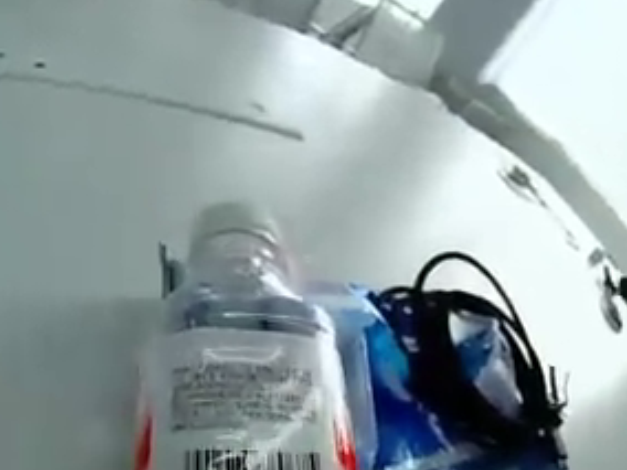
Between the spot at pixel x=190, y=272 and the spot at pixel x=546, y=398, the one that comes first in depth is the spot at pixel x=190, y=272.
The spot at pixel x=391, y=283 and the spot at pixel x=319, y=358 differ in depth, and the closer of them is the spot at pixel x=319, y=358.
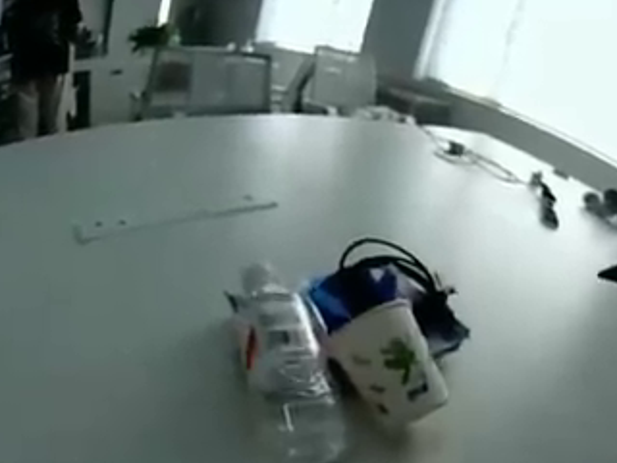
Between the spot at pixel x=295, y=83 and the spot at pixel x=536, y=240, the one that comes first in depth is the spot at pixel x=536, y=240.
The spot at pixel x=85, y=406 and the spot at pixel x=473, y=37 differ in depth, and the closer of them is the spot at pixel x=85, y=406.
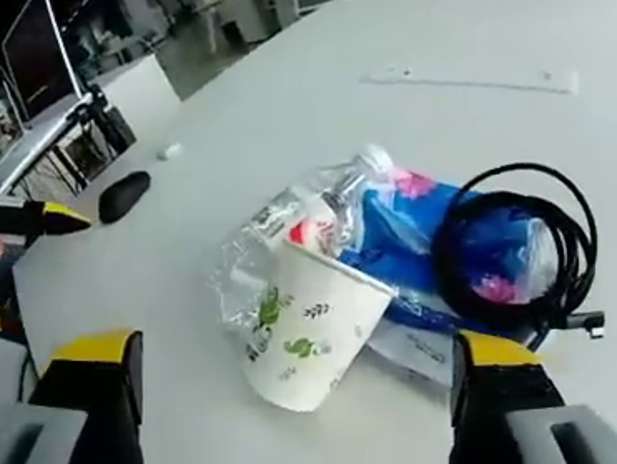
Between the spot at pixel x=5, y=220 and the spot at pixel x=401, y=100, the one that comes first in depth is the spot at pixel x=5, y=220.
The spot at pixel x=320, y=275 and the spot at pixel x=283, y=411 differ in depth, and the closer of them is the spot at pixel x=320, y=275.
